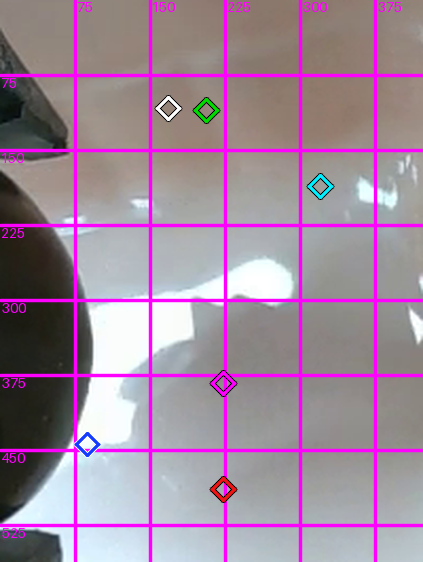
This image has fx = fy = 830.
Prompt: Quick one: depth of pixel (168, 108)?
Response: about 22.4 centimetres

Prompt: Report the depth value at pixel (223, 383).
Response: about 20.3 centimetres

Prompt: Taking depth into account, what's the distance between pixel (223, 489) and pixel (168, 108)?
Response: about 10.0 centimetres

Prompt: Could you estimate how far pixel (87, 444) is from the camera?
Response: about 21.0 centimetres

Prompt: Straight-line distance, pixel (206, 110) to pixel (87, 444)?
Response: about 9.2 centimetres

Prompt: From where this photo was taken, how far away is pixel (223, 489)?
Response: about 19.7 centimetres

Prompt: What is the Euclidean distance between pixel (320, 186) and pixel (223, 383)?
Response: about 5.3 centimetres

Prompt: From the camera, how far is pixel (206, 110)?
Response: about 22.0 centimetres

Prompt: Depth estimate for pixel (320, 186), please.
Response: about 20.6 centimetres

